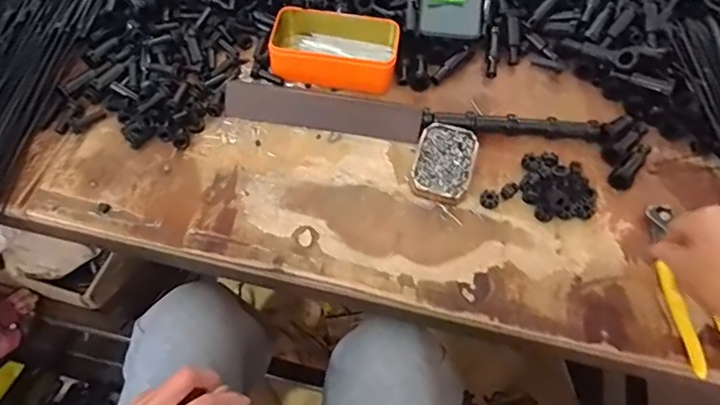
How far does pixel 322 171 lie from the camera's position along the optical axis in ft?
1.84

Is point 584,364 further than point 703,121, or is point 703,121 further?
point 584,364

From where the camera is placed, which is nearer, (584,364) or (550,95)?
(550,95)

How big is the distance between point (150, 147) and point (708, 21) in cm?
65.5

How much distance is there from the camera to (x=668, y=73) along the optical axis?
23.59 inches

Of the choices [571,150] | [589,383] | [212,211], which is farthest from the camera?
[589,383]

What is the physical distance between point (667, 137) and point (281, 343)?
876 millimetres

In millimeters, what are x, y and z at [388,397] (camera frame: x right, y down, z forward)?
(27, 189, 516)

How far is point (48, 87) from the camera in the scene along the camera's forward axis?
563 mm

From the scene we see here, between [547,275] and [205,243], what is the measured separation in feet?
1.09

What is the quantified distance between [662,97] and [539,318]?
29.5 centimetres

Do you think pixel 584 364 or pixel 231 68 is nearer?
pixel 231 68

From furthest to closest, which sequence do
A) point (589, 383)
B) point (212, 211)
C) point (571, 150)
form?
point (589, 383) → point (571, 150) → point (212, 211)

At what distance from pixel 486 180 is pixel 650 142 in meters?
0.20

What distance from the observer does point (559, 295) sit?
0.50 meters

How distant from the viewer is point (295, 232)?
1.715 ft

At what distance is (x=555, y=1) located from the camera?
2.127 feet

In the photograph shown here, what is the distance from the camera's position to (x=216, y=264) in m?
0.51

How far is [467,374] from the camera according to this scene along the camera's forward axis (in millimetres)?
1147

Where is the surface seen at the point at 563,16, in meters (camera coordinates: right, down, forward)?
(0.249, -0.229, 0.644)

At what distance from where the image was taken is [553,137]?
1.922 feet

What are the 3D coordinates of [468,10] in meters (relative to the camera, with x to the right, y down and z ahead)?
(0.132, -0.235, 0.638)

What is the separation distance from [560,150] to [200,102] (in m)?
0.41
